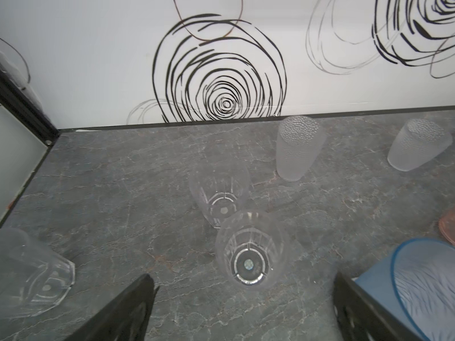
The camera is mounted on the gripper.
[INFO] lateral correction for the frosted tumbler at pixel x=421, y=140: right
